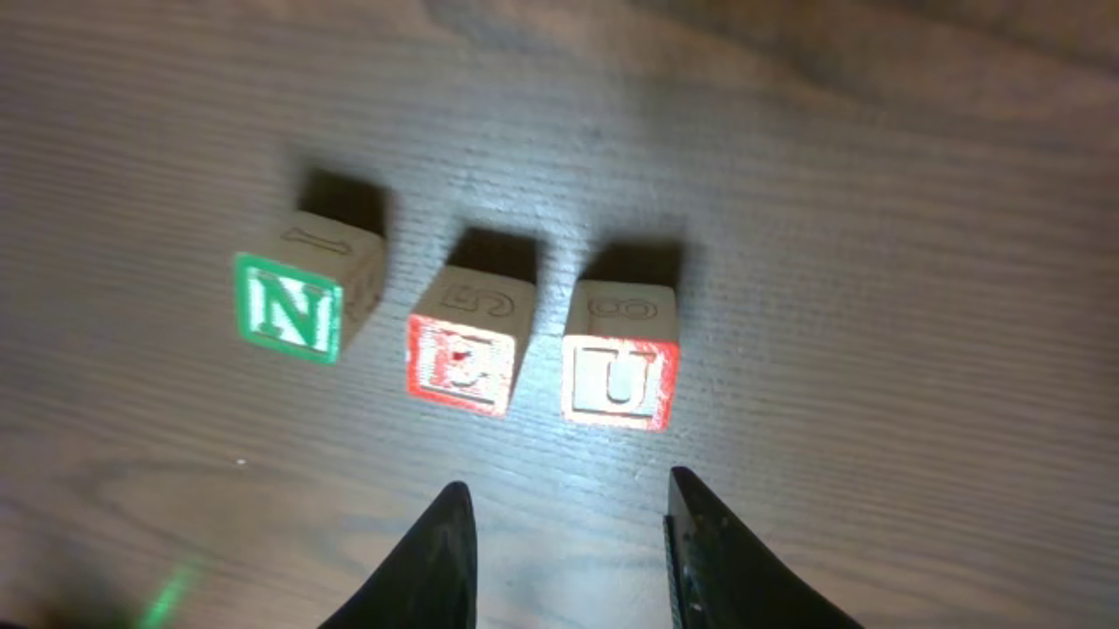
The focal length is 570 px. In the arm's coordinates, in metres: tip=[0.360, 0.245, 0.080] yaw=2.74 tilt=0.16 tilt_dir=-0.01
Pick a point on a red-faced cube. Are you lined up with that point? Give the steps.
Red-faced cube: at (623, 324)
Where the gripper would land: (587, 341)
Gap right in the picture: about 0.009 m
Gap up in the picture: about 0.002 m
Picture right, in the arm's axes = (cos(yaw), sin(yaw)) = (cos(2.74), sin(2.74)) = (-0.920, 0.391)
Picture up, in the arm's axes = (-sin(yaw), cos(yaw)) = (-0.391, -0.920)
Move = gap right * picture right + gap up * picture up = 0.009 * (-0.920, 0.391) + 0.002 * (-0.391, -0.920) = (-0.009, 0.002) m
New position = tip + move = (0.360, 0.245) + (-0.009, 0.002) = (0.351, 0.247) m
Distance to move = sqrt((-0.009)^2 + 0.002^2) = 0.009 m
Lined up (within 0.02 m)? 0.009 < 0.02, so yes
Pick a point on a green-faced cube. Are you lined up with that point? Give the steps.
Green-faced cube: at (308, 280)
Where the gripper would land: (587, 341)
Gap right in the picture: about -0.075 m
Gap up in the picture: about 0.012 m
Picture right, in the arm's axes = (cos(yaw), sin(yaw)) = (cos(2.74), sin(2.74)) = (-0.920, 0.391)
Picture up, in the arm's axes = (-sin(yaw), cos(yaw)) = (-0.391, -0.920)
Move = gap right * picture right + gap up * picture up = -0.075 * (-0.920, 0.391) + 0.012 * (-0.391, -0.920) = (0.064, -0.040) m
New position = tip + move = (0.360, 0.245) + (0.064, -0.040) = (0.424, 0.205) m
Distance to move = sqrt(0.064^2 + (-0.040)^2) = 0.075 m
Lined up (within 0.02 m)? 0.075 >= 0.02, so no
